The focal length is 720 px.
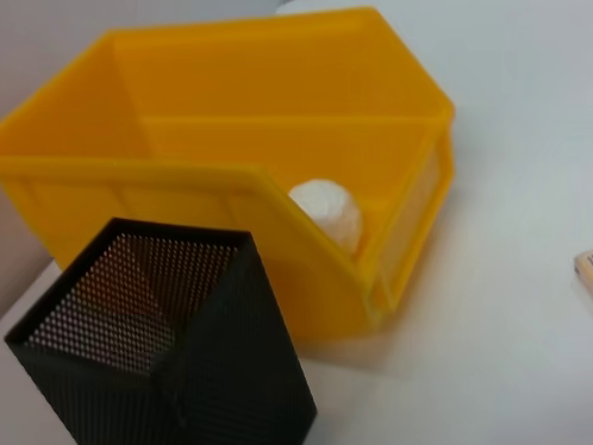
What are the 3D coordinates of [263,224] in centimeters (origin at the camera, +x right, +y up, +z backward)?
(-1.4, -0.1, -31.2)

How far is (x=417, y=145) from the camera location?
40.5 centimetres

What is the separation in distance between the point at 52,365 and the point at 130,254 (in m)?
0.07

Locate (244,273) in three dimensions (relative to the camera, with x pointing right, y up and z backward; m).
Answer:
(-0.019, -0.019, -0.269)

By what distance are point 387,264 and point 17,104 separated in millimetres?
285

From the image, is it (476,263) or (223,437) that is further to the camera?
(476,263)

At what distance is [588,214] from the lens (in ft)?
1.30

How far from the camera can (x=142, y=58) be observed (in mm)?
453

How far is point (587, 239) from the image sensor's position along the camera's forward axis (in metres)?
0.38

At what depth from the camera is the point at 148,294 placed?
1.077 ft

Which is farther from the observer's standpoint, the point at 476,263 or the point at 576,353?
the point at 476,263

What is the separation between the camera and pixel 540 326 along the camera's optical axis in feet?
1.14

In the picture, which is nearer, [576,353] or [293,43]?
[576,353]

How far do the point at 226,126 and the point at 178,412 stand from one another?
25.0 cm

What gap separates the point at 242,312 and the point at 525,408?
0.433 feet

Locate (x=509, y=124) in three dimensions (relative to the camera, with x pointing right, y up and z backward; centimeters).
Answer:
(13.7, 6.4, -48.2)

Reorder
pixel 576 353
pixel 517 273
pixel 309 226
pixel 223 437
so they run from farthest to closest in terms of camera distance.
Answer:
1. pixel 517 273
2. pixel 576 353
3. pixel 309 226
4. pixel 223 437

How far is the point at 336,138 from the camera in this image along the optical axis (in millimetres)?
427

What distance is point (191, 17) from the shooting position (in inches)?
24.76

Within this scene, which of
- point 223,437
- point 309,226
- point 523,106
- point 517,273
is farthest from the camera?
point 523,106

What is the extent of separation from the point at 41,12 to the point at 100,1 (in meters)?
0.06

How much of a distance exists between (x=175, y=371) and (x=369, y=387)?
13.2cm

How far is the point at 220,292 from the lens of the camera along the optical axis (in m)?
0.26
